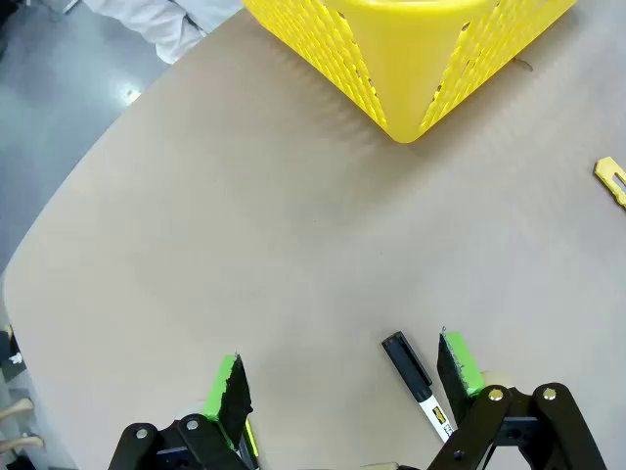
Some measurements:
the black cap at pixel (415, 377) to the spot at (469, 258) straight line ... 9.1 centimetres
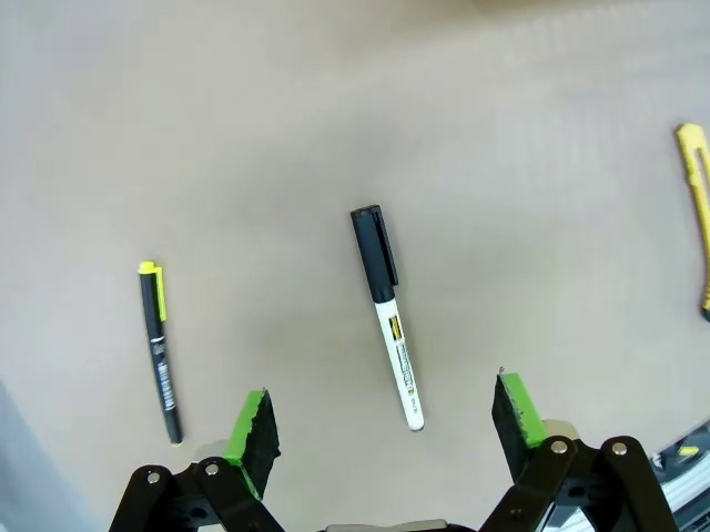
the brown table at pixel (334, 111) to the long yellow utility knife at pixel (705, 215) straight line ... 24.9 centimetres
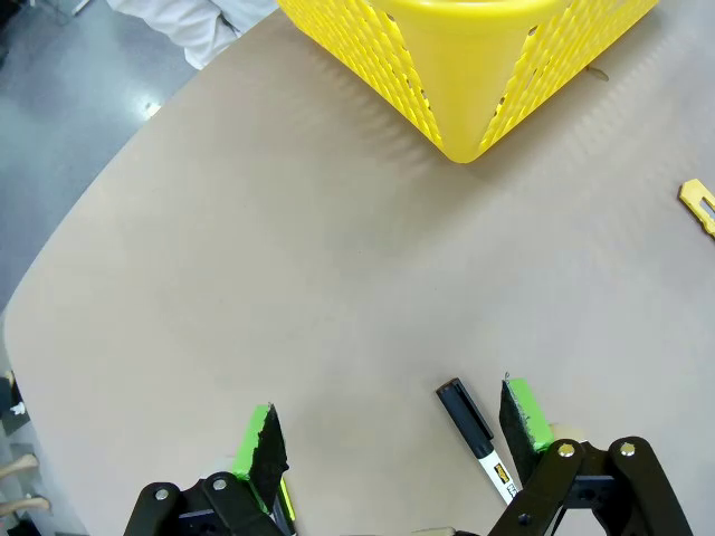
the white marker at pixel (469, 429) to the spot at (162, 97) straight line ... 177.0 centimetres
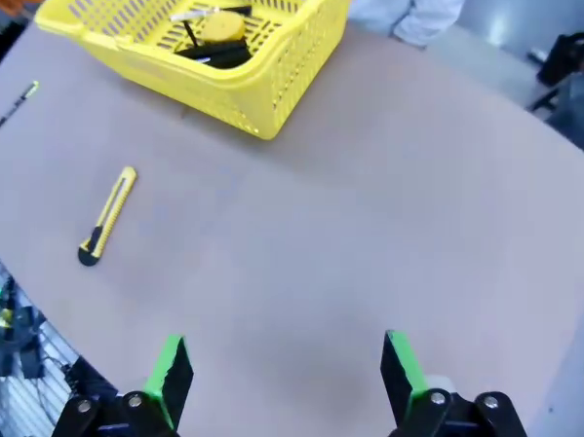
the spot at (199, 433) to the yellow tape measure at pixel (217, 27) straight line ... 53.5 centimetres
